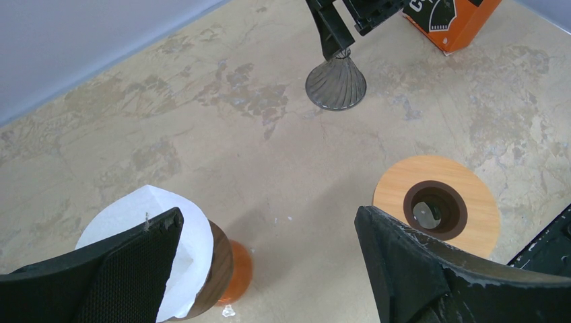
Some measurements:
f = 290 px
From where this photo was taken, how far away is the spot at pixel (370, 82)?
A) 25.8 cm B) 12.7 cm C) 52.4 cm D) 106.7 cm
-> C
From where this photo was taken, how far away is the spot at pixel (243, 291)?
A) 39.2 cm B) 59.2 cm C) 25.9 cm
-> A
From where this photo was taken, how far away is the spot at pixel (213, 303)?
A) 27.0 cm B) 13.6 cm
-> A
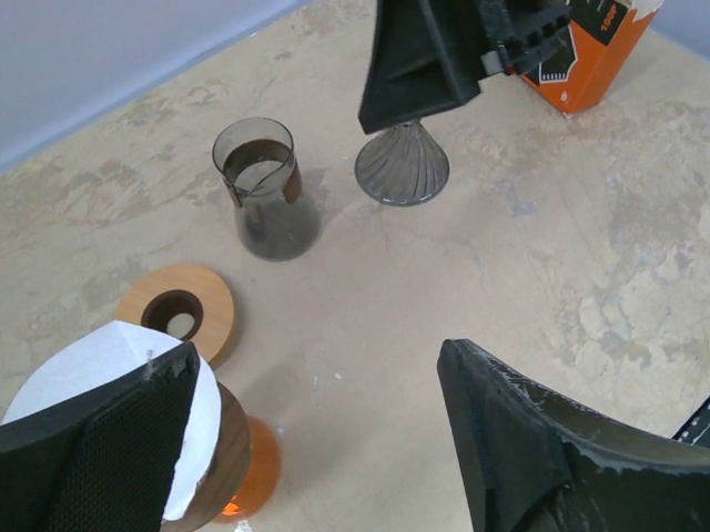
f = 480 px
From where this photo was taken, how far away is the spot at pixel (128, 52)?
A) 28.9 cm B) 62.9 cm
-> B
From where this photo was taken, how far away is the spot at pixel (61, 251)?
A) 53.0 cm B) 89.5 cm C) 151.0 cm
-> A
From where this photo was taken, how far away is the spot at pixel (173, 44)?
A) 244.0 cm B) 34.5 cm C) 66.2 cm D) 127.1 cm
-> C
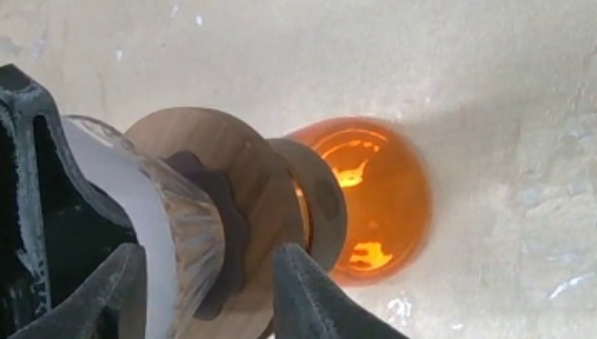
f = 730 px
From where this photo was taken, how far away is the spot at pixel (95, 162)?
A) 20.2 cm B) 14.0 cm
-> A
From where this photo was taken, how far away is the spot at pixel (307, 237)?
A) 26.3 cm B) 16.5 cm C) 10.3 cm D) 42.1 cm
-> A
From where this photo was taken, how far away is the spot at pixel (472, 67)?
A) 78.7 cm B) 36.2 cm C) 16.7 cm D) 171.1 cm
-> B
